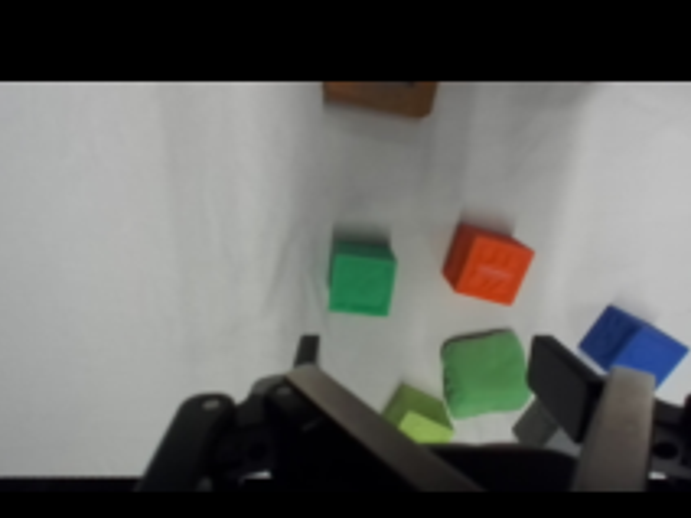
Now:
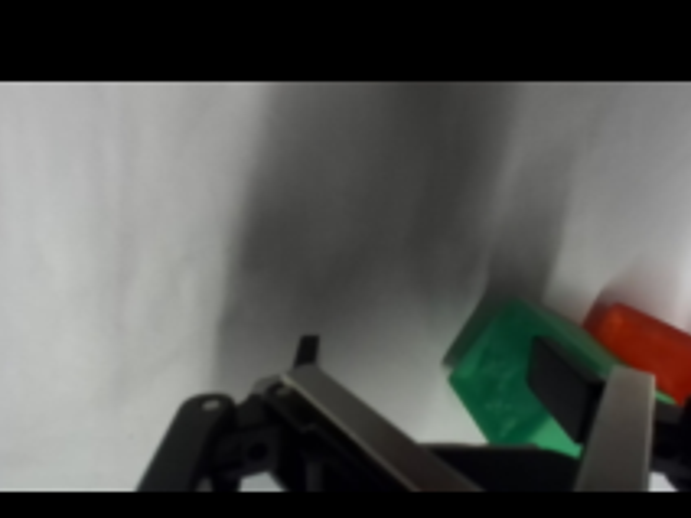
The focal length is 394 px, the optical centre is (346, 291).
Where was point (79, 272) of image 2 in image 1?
[246, 252]
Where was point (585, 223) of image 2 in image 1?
[482, 190]
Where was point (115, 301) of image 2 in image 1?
[262, 263]
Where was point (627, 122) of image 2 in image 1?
[492, 137]
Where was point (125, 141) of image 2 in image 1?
[259, 191]
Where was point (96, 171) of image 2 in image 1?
[249, 206]
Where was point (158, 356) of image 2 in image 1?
[283, 287]
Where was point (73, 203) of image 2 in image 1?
[241, 222]
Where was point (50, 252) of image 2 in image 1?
[233, 245]
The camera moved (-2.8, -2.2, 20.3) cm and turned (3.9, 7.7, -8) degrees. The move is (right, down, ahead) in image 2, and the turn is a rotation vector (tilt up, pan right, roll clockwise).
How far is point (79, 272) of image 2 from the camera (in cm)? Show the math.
Same point in image 1: (246, 252)
Lens distortion: small
Corrected for the turn = (246, 252) rotated by (-3.9, -7.7, 8) degrees = (193, 260)
Parallax in x = 193 - 79 = 114 px
Pixels from centre = 193 - 346 = -153 px
Depth = (focal length * move right - pixels from centre * move ahead) / parallax = (394 * (-2.8) - (-153) * 20.3) / 114 = (-1103.2 - (-3105.9)) / 114 = 2002.7 / 114 = 17.6 cm
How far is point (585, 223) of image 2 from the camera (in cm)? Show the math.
Same point in image 1: (482, 190)
Lens distortion: small
Corrected for the turn = (482, 190) rotated by (-3.9, -7.7, 8) degrees = (434, 237)
Parallax in x = 434 - 585 = -151 px
Pixels from centre = 434 - 346 = 88 px
Depth = (focal length * move right - pixels from centre * move ahead) / parallax = (394 * (-2.8) - 88 * 20.3) / (-151) = (-1103.2 - 1786.4) / (-151) = -2889.6 / (-151) = 19.1 cm
